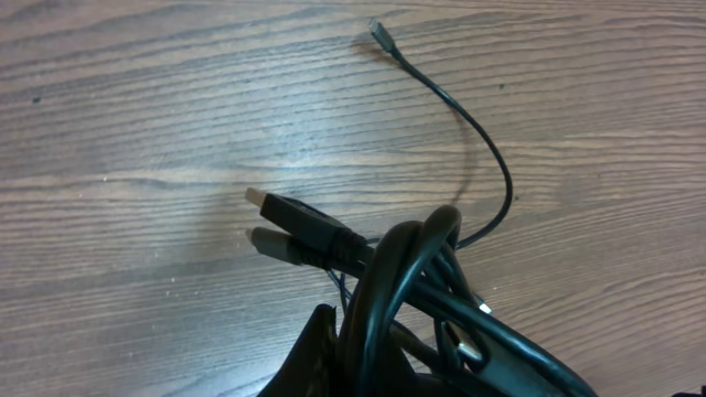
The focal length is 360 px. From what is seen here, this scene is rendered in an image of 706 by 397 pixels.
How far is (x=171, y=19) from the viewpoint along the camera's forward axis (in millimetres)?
260

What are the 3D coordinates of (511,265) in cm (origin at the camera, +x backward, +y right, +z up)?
(-35.2, 15.5, -6.5)

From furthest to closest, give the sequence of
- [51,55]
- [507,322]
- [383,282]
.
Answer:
[507,322] > [51,55] > [383,282]

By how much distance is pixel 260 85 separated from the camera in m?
0.279

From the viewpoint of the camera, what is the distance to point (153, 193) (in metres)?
0.264

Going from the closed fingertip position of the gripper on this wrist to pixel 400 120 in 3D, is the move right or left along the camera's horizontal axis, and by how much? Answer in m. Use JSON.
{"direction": "right", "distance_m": 0.042}

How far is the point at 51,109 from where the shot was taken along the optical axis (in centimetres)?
24.3

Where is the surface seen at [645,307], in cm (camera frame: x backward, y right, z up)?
(-40.4, 33.2, -12.3)

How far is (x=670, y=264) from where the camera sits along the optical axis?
1.344ft

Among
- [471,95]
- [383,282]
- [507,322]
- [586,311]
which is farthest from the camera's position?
[586,311]

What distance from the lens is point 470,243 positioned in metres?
0.338

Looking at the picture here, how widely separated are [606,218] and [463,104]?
0.208 metres

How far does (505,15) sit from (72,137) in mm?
373

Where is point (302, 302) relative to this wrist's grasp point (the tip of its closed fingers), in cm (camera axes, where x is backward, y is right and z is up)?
(-20.3, -4.2, -5.2)

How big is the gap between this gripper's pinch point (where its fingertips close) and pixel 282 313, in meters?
0.216

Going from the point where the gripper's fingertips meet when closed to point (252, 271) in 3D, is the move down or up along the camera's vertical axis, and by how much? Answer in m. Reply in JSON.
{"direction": "down", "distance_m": 0.024}

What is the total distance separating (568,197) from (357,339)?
14.40 inches

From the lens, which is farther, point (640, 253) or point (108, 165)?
point (640, 253)

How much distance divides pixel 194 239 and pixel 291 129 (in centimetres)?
11.4

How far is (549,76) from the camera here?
1.151ft

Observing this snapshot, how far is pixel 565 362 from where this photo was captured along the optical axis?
0.377m

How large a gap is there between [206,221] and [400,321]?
18.8 centimetres

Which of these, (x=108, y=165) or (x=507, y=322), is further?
(x=507, y=322)

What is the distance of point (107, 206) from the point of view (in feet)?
0.839

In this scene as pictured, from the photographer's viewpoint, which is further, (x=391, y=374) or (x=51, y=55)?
(x=51, y=55)

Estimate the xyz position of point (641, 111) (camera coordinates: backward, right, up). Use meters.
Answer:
(-0.385, 0.312, 0.095)

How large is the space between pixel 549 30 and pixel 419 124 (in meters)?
0.169
